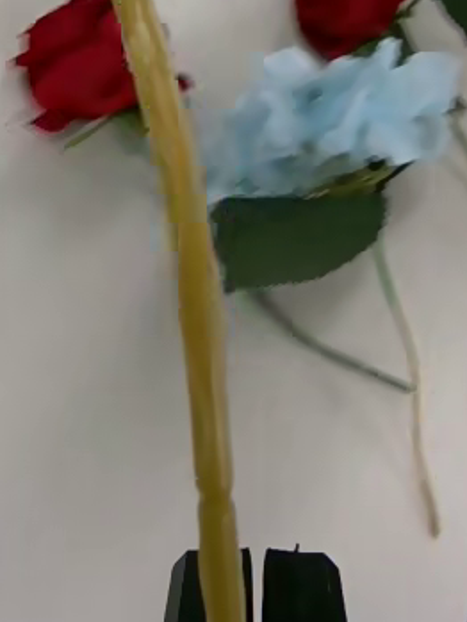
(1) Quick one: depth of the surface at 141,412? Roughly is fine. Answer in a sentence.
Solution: Its depth is about 0.39 metres.
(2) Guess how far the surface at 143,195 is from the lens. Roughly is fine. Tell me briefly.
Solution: About 0.40 metres.
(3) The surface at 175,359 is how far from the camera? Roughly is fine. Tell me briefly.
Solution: Roughly 0.40 metres from the viewpoint.
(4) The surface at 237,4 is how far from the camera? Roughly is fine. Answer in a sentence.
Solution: Its depth is about 0.46 metres.
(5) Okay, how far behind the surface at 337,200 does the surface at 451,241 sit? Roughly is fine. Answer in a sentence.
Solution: It's 0.16 metres farther away.
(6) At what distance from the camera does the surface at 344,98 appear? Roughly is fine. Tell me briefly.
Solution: Looks like 0.36 metres.
